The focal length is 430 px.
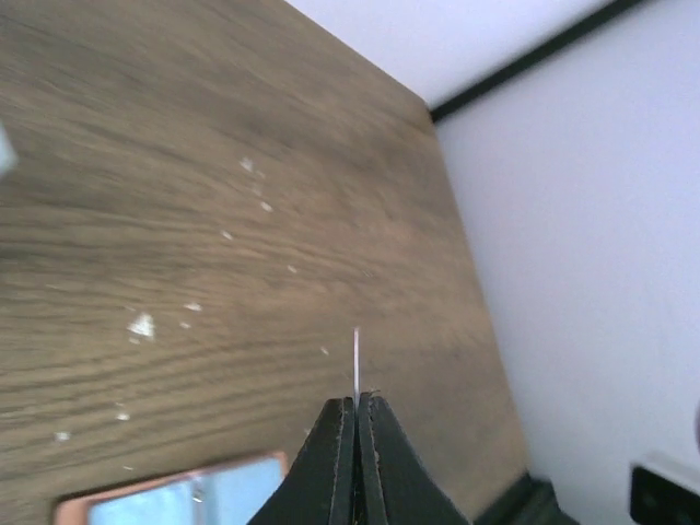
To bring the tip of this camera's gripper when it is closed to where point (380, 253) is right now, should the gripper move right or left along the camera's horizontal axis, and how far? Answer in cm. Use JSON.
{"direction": "right", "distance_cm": 3.2}

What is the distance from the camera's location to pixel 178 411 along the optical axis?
290 millimetres

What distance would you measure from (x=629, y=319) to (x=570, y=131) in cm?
33.5

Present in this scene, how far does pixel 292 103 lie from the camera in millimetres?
513

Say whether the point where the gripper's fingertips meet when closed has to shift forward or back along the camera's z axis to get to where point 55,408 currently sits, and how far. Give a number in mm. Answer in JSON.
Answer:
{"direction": "forward", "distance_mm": 143}

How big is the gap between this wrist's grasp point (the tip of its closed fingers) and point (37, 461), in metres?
0.22

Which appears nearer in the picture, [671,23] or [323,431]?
[323,431]

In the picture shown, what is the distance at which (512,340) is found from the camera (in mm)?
779

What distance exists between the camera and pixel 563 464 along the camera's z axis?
71.3 centimetres

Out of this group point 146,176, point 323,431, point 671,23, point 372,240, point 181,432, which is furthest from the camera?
point 671,23

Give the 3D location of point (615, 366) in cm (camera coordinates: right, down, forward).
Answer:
(41.7, 16.1, 67.8)

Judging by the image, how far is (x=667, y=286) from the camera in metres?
0.64

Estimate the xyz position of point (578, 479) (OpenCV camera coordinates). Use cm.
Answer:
(36.9, 35.2, 70.0)

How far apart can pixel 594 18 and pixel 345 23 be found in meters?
0.43

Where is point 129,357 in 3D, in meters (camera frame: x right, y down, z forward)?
(-0.146, 0.059, 0.277)

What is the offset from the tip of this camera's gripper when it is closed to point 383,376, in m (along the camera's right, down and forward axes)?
(0.031, 0.088, 0.379)

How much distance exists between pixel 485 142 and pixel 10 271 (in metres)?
0.80

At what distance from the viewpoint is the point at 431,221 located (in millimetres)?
704

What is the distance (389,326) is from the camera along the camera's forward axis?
0.52 m

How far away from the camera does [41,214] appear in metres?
0.27

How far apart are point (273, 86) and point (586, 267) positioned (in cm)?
57.1

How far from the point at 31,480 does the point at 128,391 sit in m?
0.06

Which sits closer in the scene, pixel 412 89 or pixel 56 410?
pixel 56 410

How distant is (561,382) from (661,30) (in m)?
0.59

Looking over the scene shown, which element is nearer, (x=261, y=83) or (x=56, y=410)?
(x=56, y=410)

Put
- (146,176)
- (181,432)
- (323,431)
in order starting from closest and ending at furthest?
(323,431), (181,432), (146,176)

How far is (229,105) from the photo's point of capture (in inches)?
16.82
